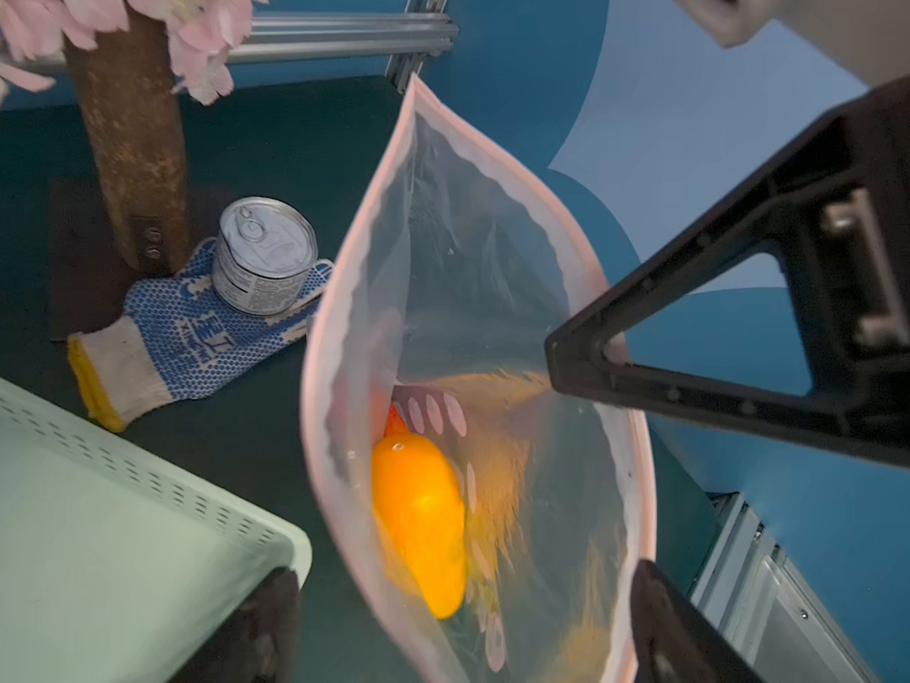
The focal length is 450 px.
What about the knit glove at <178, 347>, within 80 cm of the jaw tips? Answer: yes
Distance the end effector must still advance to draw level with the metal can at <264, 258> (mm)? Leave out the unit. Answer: 263
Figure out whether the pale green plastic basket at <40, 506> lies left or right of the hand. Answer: left
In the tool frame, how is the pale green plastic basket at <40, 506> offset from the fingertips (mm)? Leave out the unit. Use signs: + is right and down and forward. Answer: (-263, 134, 136)
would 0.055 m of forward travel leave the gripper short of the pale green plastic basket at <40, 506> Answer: yes
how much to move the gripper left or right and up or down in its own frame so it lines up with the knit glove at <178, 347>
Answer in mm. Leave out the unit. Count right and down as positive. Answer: (-217, 84)
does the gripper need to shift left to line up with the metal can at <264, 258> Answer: yes
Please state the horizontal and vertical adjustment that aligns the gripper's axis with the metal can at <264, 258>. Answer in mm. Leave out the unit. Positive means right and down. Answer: (-153, 28)
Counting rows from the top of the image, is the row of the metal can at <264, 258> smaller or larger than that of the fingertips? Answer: smaller
